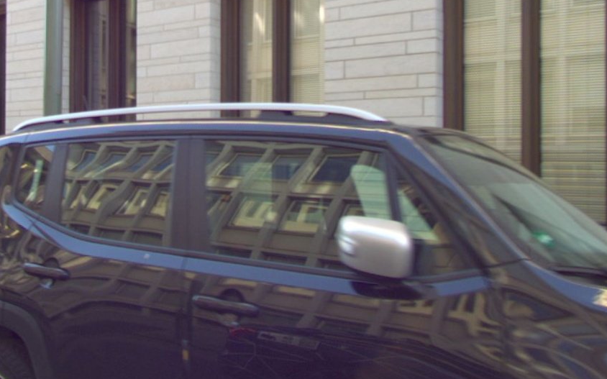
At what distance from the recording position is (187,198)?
2.76 m

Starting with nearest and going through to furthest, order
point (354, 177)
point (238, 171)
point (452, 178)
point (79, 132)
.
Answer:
point (452, 178), point (354, 177), point (238, 171), point (79, 132)

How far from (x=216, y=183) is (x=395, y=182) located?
2.00ft

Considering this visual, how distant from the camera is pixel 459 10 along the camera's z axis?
22.4 ft

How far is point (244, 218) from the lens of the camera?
4167 mm

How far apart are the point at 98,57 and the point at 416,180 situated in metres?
7.79

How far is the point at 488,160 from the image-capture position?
239 cm

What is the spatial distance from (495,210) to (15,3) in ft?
28.0

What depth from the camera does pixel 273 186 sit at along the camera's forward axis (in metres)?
2.58

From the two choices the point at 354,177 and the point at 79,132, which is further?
the point at 79,132

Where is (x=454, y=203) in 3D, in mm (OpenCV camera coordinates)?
(423, 37, 2266)

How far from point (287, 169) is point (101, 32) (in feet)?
29.0

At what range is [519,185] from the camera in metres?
2.36

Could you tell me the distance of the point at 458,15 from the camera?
6.83 meters

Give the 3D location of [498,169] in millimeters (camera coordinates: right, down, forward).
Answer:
(559, -63, 2325)

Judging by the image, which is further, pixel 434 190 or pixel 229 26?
pixel 229 26

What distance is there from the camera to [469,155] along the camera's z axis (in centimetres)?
236

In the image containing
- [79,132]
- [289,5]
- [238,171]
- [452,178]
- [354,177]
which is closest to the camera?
[452,178]

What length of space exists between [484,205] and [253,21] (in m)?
6.20

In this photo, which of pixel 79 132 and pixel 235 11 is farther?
pixel 235 11

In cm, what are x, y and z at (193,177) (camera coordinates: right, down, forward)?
(-41, -4, 265)

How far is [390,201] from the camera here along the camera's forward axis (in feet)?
7.62

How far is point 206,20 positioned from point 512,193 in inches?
234
